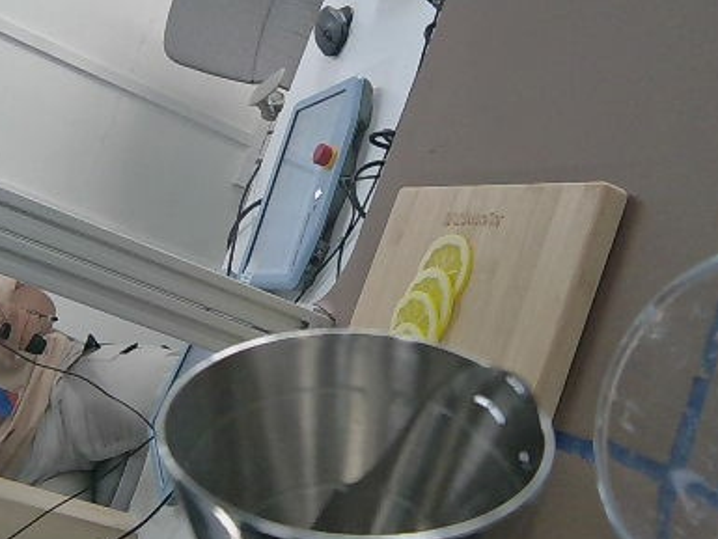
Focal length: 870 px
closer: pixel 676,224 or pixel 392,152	pixel 676,224
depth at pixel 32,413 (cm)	166.7
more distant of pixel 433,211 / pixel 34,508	pixel 34,508
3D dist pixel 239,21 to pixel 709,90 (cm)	192.5
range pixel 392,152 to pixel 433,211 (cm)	15.2
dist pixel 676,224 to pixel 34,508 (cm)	108.1
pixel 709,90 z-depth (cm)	47.5
